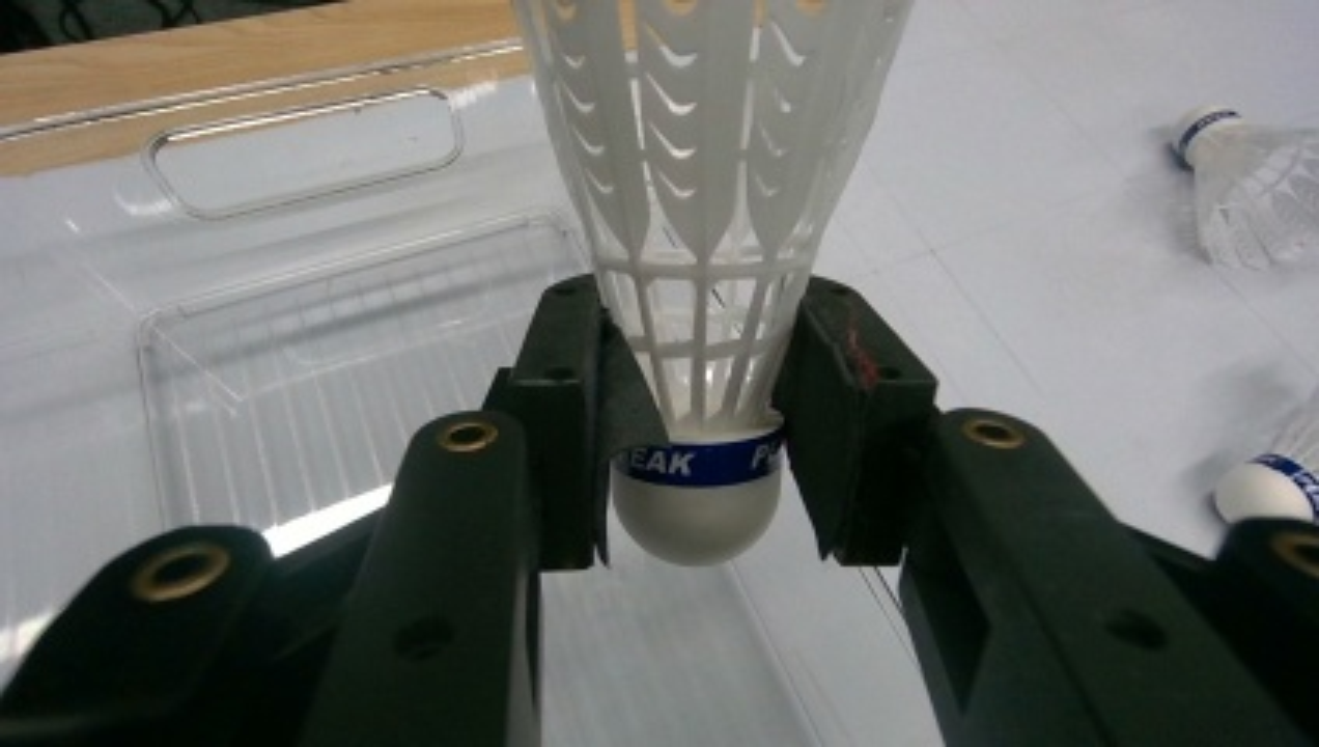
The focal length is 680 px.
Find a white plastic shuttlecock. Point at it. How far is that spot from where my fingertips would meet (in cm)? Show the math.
Where the fingertips would meet: at (690, 344), depth ≈ 10.8 cm
White plastic shuttlecock: at (1252, 163), depth ≈ 29.4 cm
Forward = object depth - fingertip depth = 29.4 - 10.8 = 18.6 cm
Right of the fingertips ≈ 25.5 cm
Down from the fingertips ≈ -8.8 cm
Distance = sqrt(forward^2 + right^2 + down^2) = sqrt(18.6^2 + 25.5^2 + (-8.8)^2) = 32.8 cm
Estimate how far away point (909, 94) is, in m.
0.328
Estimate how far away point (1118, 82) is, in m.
0.352
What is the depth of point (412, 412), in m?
0.222
